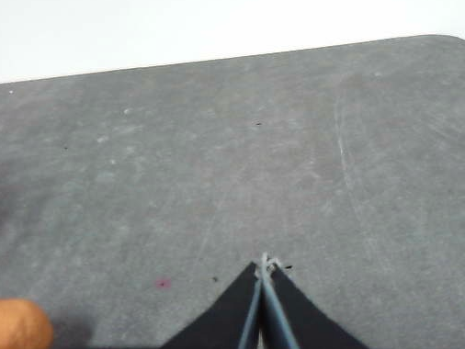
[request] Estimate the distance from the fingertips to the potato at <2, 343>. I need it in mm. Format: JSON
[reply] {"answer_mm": 159}
